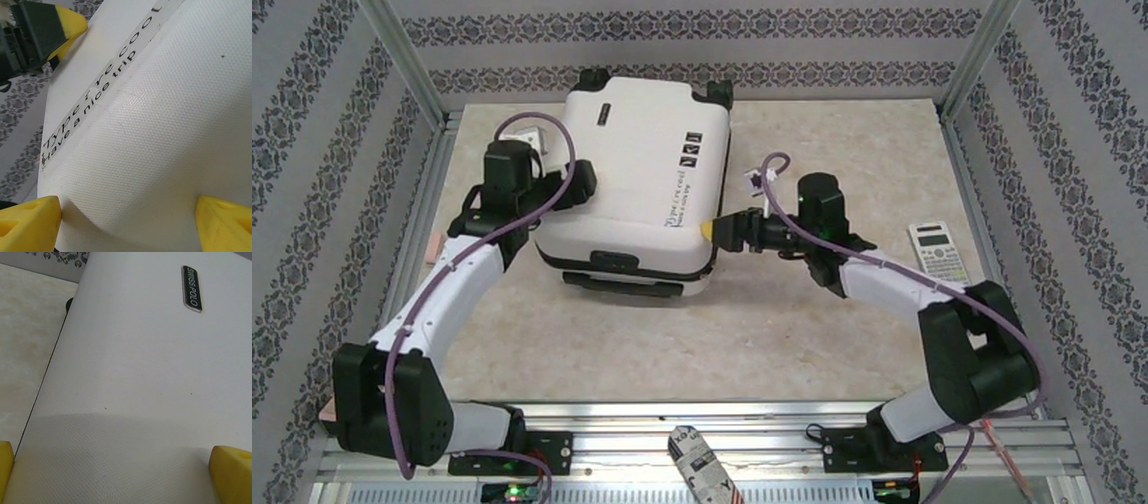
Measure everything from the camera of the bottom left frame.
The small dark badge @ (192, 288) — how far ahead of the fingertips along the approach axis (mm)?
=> 97 millimetres.
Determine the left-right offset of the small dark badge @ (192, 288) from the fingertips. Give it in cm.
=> Right: 5.8 centimetres.
